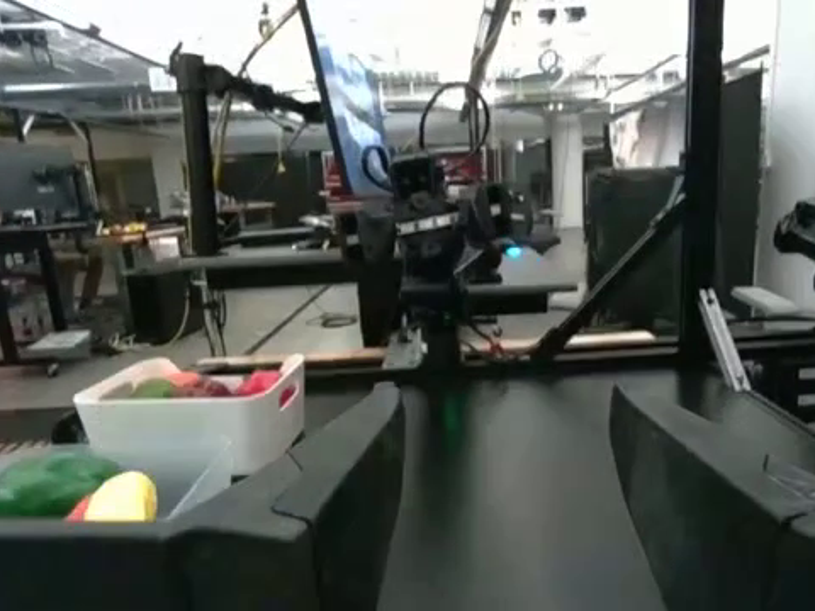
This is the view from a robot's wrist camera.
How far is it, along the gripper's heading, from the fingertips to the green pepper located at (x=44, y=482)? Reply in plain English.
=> The gripper's remaining advance to be level with the green pepper located at (x=44, y=482) is 22.8 cm.
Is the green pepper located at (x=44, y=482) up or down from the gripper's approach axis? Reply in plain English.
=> In the tool frame, the vertical direction toward the green pepper located at (x=44, y=482) is down.
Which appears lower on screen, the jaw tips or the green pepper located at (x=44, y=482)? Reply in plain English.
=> The green pepper located at (x=44, y=482) is lower in the image.
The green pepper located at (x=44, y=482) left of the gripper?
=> Yes
